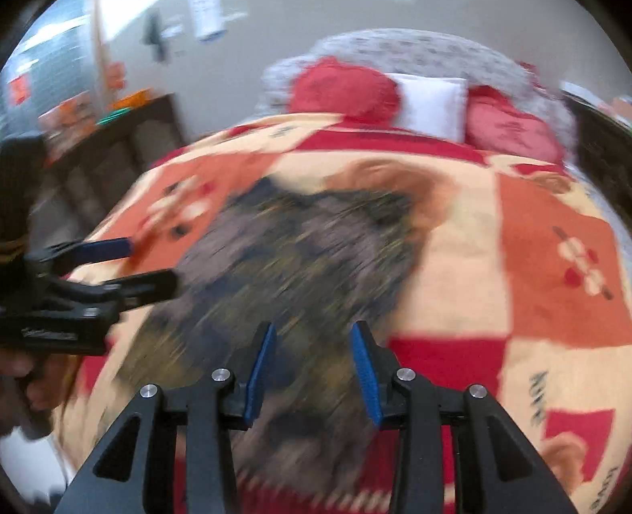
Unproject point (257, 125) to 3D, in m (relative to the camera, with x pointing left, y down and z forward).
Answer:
(0.136, -0.309, 0.511)

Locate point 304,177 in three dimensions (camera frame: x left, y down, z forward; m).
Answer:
(0.015, -0.103, 0.308)

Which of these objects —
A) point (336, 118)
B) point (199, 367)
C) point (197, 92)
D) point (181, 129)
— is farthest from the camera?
point (181, 129)

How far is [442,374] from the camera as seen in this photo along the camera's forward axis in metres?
0.151

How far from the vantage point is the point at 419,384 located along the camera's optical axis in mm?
67

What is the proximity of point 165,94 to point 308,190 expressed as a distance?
6.290 ft

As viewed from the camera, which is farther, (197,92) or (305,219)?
(197,92)

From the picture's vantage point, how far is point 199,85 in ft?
4.004

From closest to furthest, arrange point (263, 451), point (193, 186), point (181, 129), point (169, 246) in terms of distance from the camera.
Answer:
point (263, 451)
point (169, 246)
point (193, 186)
point (181, 129)

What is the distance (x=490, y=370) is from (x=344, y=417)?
4.94 inches

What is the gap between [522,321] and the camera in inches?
6.72

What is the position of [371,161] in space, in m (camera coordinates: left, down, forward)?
(-0.069, -0.120, 0.290)

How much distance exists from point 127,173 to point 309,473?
276.5 centimetres

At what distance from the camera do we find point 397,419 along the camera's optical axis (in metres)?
0.060

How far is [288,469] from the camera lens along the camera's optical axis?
0.355ft

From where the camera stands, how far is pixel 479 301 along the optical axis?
7.14 inches

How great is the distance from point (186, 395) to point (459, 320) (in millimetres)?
197

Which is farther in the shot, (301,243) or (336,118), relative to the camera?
(336,118)

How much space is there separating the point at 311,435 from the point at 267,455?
3.2 centimetres

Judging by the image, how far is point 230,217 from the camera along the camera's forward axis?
0.906 feet

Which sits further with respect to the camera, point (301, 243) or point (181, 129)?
point (181, 129)

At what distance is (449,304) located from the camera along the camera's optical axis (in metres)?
0.186

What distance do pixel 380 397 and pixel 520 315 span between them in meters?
0.208
